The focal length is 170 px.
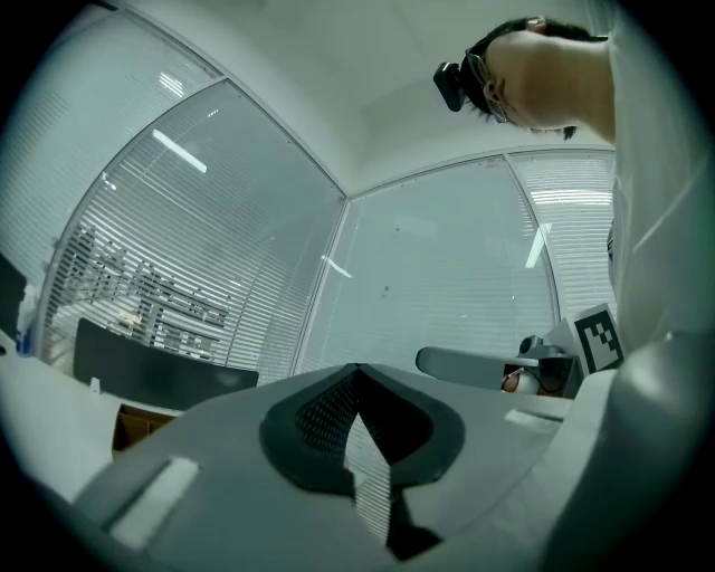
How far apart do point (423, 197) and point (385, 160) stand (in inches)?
26.93

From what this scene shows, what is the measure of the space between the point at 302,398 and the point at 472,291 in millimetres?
654

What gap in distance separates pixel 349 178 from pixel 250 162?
2.612 feet

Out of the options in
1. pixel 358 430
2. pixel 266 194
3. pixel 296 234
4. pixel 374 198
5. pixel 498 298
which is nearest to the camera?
pixel 498 298

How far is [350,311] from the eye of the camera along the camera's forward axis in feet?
2.747

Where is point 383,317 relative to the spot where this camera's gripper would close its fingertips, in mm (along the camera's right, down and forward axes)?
(102, 95, 605)

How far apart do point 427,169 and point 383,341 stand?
102.9 cm

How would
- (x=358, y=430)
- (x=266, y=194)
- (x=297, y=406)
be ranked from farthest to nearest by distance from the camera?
(x=266, y=194) > (x=358, y=430) > (x=297, y=406)

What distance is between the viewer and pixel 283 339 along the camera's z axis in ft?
2.765

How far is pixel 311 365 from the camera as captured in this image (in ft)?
2.758

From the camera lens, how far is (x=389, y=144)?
4.296ft

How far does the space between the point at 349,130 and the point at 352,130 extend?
0.213 ft

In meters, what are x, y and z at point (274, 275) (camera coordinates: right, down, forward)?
(-0.428, -0.042, 0.808)

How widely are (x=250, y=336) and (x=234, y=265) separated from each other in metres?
0.340

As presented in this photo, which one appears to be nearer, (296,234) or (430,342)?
(430,342)

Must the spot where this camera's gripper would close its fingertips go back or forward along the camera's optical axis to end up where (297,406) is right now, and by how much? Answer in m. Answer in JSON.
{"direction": "back", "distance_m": 0.048}

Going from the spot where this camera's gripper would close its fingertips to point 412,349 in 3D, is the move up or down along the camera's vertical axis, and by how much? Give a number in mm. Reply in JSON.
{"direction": "down", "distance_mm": 193}

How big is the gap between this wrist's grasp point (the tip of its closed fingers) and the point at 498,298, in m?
0.610

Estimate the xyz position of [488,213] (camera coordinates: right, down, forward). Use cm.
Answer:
(57.2, -30.7, 60.2)

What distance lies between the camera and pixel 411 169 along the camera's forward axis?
1006 millimetres

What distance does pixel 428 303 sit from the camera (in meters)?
0.627

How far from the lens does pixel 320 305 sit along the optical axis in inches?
38.63

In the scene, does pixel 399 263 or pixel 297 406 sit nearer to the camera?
pixel 297 406

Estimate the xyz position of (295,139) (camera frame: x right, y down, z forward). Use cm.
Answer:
(-38.8, -89.6, 81.9)

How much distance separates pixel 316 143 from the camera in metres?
0.959

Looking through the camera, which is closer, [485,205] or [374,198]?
[485,205]

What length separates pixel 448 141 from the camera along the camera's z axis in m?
0.927
